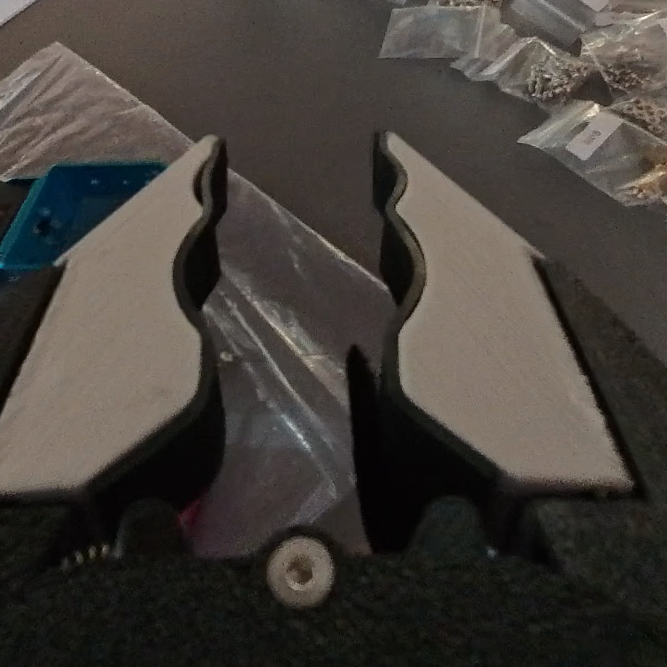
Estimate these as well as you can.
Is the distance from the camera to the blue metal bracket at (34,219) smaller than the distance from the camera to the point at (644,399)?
no
